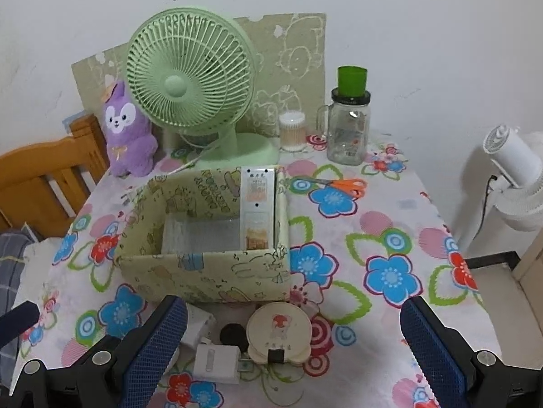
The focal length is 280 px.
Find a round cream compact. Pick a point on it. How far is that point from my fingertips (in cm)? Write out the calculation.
Where the fingertips would meet: pixel (295, 298), depth ~ 12.9 cm
Round cream compact: pixel (278, 329), depth ~ 29.6 cm
Forward = object depth - fingertip depth = 29.6 - 12.9 = 16.7 cm
Right of the fingertips ~ -1.7 cm
Down from the fingertips ~ 8.4 cm
Total distance = sqrt(forward**2 + right**2 + down**2) = sqrt(16.7**2 + (-1.7)**2 + 8.4**2) = 18.8 cm
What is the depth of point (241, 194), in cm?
35.3
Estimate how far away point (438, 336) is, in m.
0.079
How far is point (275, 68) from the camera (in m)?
0.525
